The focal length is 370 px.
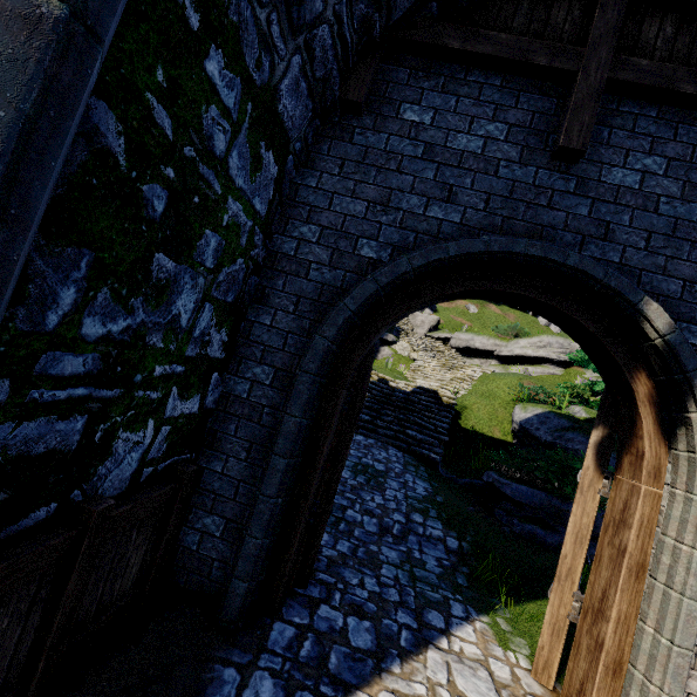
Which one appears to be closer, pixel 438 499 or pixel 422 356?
pixel 438 499

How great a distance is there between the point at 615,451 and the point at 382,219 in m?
9.86

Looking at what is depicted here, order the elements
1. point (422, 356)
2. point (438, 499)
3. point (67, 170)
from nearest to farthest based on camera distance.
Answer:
point (67, 170) < point (438, 499) < point (422, 356)

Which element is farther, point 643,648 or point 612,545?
point 612,545

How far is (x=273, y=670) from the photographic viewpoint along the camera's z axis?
9.46 ft

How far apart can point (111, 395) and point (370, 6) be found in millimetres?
3736

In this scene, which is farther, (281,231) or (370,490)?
(370,490)

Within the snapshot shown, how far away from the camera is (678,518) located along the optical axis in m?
3.08

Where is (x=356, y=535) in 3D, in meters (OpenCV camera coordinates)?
(0.12, 2.90, 5.84)

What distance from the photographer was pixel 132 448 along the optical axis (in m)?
2.53

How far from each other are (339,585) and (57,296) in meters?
4.15

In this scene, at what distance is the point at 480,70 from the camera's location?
3.74m

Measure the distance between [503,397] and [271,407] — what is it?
14.4 meters

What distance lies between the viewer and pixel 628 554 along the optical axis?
10.6 feet

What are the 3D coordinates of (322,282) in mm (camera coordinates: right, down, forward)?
(-256, -646, 3661)

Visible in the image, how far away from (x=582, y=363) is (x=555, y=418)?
4.24 meters

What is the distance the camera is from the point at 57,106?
1.20 m

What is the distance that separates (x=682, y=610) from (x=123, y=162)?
474 centimetres

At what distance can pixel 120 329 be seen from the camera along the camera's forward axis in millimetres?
2080

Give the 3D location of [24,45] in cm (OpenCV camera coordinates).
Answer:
(-95, -89, 108)

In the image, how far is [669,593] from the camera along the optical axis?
297cm

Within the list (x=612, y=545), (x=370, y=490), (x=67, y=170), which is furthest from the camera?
(x=370, y=490)

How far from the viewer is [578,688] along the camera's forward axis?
3.33 meters
